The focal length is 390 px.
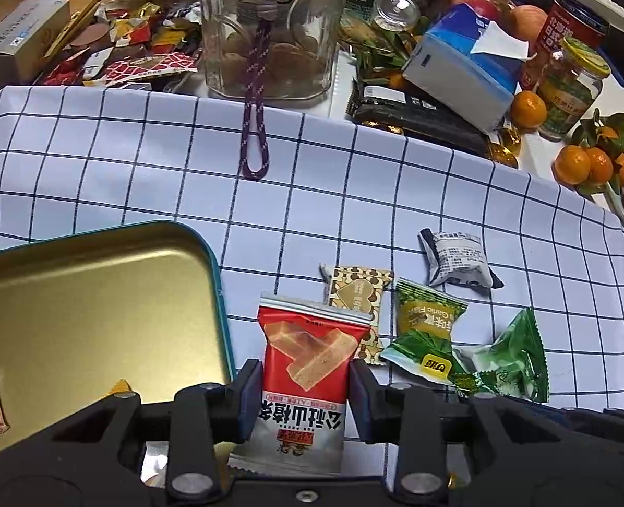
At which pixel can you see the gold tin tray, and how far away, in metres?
(60, 303), 0.243 metres

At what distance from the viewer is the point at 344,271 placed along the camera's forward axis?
10.43 inches

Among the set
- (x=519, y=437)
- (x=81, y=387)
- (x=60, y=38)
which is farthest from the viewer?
(x=60, y=38)

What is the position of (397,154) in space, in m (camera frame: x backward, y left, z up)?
(-0.300, -0.068, 0.079)

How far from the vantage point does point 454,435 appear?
0.088m

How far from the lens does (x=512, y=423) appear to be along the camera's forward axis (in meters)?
0.078

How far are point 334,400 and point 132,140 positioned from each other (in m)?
0.250

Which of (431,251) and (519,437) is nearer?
(519,437)

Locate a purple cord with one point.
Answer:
[255,110]

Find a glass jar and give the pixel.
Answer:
[274,16]

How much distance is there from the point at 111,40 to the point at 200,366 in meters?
0.377

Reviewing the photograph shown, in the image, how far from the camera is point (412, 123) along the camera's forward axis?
0.334 m

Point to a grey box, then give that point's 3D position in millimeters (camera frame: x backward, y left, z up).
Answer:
[18, 42], at (-284, 315, 236)

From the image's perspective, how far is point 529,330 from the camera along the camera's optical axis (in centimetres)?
23.3

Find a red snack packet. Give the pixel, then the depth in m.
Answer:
[305,371], 0.156 m

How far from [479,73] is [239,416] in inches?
13.23

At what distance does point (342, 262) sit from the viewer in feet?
0.943

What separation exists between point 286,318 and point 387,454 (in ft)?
0.424

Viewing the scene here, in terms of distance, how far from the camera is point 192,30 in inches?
14.85

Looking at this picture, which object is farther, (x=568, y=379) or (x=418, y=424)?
(x=568, y=379)

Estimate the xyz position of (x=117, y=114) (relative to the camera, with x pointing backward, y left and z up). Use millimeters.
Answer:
(-275, 158, 115)

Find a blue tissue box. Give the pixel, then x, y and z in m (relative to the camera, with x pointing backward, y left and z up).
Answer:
[467,63], at (-0.300, -0.138, 0.172)

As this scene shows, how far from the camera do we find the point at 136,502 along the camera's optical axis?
0.048m
